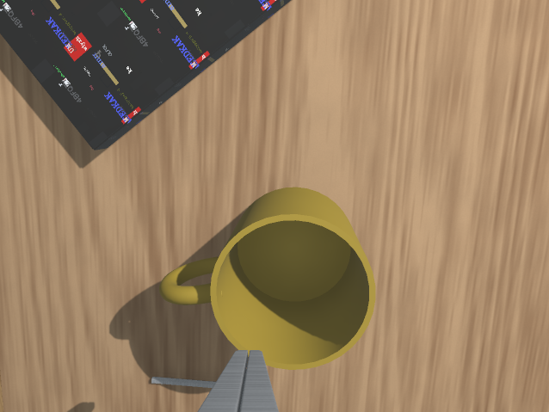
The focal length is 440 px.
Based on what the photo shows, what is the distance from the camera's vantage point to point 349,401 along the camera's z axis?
1.040 feet

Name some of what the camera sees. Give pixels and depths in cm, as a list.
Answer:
- mug [286,281]: 29.8 cm

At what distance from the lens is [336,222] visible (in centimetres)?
21.9

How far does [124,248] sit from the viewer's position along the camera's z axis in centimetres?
30.3

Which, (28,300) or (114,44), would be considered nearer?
(114,44)

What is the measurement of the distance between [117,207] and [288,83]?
0.140 meters

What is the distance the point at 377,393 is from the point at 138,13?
293mm

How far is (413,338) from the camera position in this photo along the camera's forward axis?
1.001ft

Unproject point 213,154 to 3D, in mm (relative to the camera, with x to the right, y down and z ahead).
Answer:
(-39, -33, 287)

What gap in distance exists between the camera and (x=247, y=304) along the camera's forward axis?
26.6 centimetres

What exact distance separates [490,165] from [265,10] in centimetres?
16.7

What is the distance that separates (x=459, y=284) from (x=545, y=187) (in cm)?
8.1

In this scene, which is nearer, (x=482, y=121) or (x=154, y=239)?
(x=482, y=121)

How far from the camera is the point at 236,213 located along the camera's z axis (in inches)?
11.58

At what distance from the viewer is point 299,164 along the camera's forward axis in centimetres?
28.6

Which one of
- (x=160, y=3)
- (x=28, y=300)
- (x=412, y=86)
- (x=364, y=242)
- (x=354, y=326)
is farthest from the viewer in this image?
(x=28, y=300)

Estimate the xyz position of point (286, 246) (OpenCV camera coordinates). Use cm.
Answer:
(0.8, 2.7, 29.3)

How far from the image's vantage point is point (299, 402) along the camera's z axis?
1.048ft
